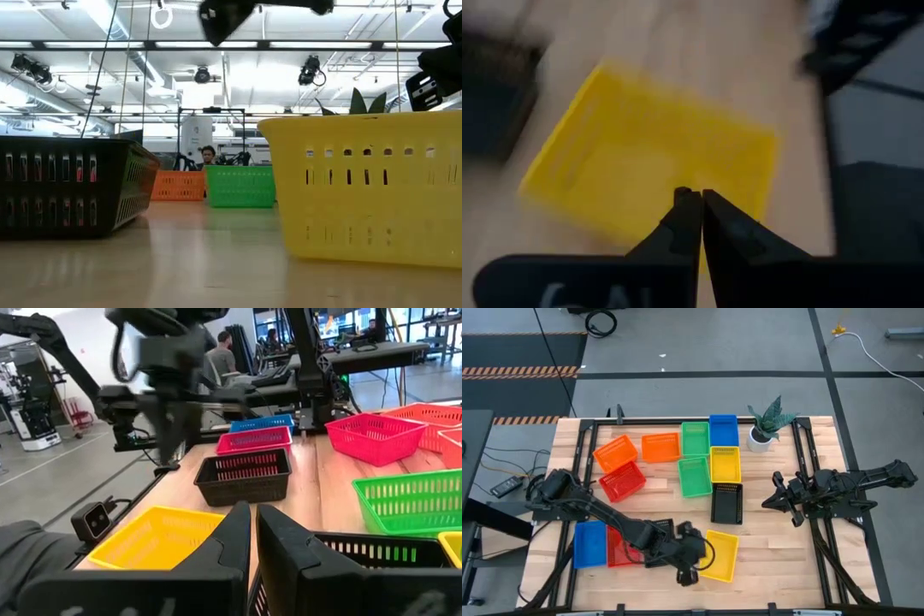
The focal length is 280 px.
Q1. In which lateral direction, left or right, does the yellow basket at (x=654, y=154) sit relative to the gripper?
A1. left

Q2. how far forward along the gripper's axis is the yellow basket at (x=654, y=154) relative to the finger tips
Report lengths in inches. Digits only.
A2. 5.7

